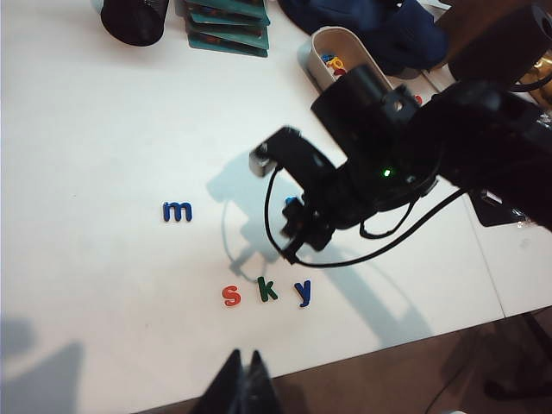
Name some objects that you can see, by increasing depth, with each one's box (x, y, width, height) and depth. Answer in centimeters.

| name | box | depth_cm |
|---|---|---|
| red letter s | [222, 285, 19, 21] | 47.6 |
| blue letter m | [163, 202, 29, 20] | 48.7 |
| black cup | [101, 0, 67, 47] | 53.5 |
| green packet | [188, 31, 79, 26] | 59.9 |
| beige plastic container | [307, 27, 85, 64] | 69.4 |
| black cup | [448, 3, 104, 85] | 78.7 |

